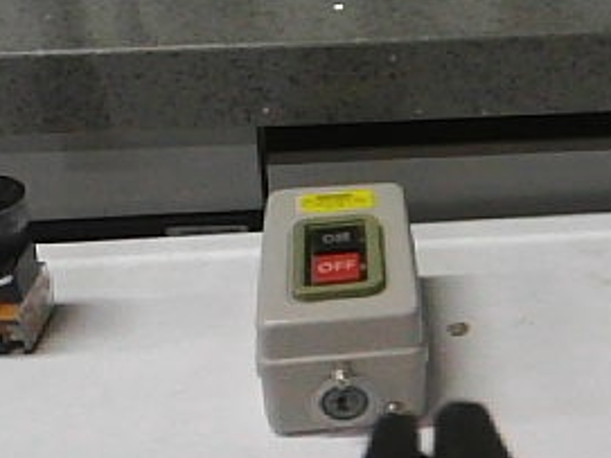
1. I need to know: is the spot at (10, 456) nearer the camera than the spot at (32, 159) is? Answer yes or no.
yes
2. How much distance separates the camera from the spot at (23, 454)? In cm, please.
40.8 centimetres
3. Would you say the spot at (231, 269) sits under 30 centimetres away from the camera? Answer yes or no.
no
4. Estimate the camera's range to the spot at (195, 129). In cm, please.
52.1 centimetres
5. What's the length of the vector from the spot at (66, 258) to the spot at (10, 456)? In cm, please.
14.0 centimetres
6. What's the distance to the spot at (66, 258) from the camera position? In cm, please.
53.1 centimetres
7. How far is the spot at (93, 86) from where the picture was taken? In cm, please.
49.9 centimetres
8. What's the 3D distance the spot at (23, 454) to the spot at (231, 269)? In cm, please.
13.7 centimetres
